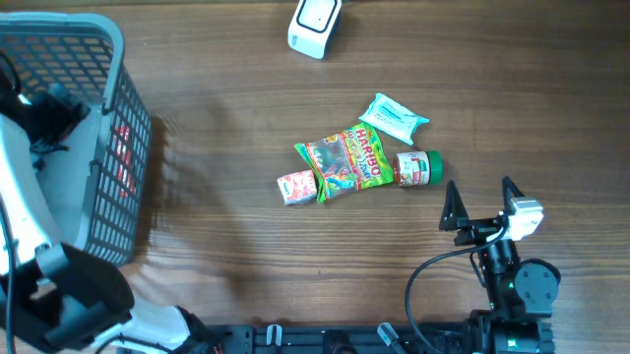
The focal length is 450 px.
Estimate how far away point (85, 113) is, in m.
0.69
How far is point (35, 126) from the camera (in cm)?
59.8
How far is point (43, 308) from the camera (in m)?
0.45
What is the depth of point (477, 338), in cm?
65.9
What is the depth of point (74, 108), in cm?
69.0
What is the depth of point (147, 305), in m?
0.60
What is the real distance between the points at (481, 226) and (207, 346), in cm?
47.7
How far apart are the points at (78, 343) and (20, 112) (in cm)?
27.6
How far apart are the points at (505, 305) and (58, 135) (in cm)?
70.1
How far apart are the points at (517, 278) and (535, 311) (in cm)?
4.4
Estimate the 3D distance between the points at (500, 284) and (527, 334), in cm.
7.8
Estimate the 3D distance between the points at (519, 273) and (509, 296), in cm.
4.7
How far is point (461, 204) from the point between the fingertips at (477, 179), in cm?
7.4
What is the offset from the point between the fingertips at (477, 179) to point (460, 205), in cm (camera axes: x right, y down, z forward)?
-4.5, 3.9, -4.9
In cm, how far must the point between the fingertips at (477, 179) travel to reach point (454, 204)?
8.0
